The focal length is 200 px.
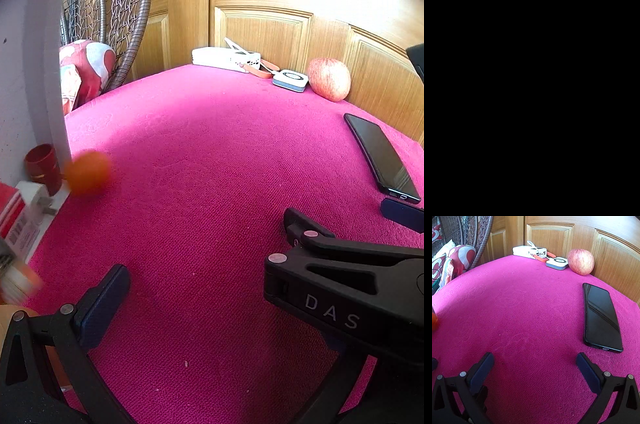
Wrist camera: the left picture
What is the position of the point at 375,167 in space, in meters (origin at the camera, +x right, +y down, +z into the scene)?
(0.178, -0.050, 0.161)

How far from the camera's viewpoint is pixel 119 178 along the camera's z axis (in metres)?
0.16

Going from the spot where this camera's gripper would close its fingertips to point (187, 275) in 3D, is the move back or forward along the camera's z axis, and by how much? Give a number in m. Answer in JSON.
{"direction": "back", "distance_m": 0.018}

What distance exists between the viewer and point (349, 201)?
0.476 feet

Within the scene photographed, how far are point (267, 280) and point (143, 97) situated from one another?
306 millimetres

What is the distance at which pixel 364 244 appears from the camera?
2.73 inches

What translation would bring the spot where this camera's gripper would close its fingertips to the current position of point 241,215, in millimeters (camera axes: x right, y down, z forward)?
(20, -33, 7)

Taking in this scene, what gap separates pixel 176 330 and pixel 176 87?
0.33 m

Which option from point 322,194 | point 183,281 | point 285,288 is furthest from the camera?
point 322,194

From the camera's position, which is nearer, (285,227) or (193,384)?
(193,384)

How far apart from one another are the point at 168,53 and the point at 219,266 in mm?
600

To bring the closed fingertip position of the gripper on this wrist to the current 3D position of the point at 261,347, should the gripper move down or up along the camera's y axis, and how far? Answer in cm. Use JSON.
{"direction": "down", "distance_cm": 3.7}

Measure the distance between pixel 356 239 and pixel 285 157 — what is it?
98 mm

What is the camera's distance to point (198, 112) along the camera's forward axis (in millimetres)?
226

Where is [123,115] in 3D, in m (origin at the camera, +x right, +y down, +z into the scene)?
(-0.120, -0.131, 0.230)

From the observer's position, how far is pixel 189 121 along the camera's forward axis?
0.21 metres

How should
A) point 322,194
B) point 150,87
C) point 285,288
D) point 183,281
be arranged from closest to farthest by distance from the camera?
point 285,288 < point 183,281 < point 322,194 < point 150,87

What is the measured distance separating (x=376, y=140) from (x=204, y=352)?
0.30 metres

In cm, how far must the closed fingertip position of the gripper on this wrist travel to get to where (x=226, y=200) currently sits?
4.8

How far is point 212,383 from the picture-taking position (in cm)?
7.6

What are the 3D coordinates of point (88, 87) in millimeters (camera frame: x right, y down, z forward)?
(-213, -214, 248)

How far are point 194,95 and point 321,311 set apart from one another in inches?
11.62

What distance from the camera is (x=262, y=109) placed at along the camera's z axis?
0.769 feet

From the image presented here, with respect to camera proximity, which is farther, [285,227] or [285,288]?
[285,227]

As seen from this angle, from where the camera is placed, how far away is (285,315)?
97 mm

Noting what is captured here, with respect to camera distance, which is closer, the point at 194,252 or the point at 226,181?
the point at 194,252

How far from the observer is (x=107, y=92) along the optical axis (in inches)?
11.42
